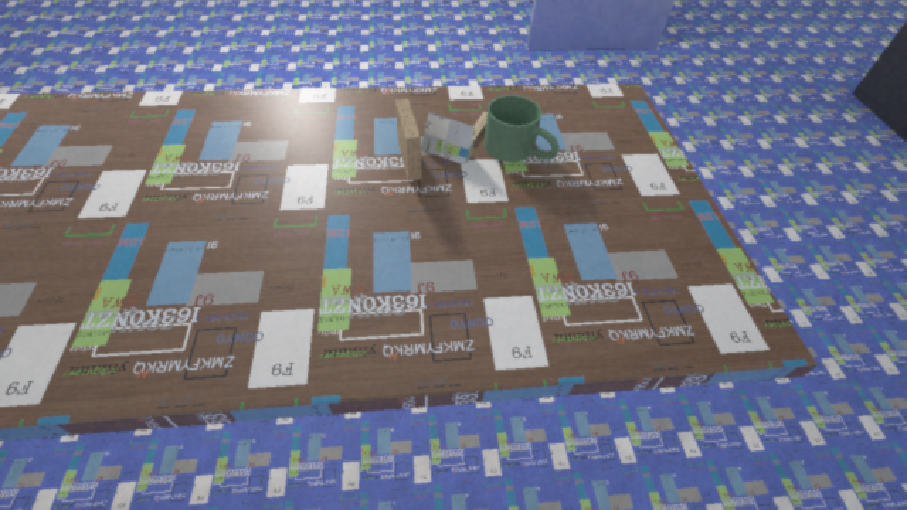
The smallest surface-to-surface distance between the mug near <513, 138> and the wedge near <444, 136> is 2 cm.
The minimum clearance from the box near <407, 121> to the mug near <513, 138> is 10 cm.
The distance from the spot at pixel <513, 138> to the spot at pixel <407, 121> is 14 cm.
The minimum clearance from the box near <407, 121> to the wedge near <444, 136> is 1 cm.
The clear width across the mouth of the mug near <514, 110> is 7 cm.
